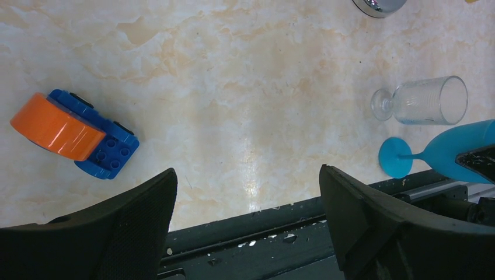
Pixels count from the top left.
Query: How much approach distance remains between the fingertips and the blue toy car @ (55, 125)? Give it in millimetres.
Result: The blue toy car @ (55, 125): 57 mm.
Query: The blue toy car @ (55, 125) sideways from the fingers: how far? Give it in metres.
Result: 0.158 m to the left, approximately.
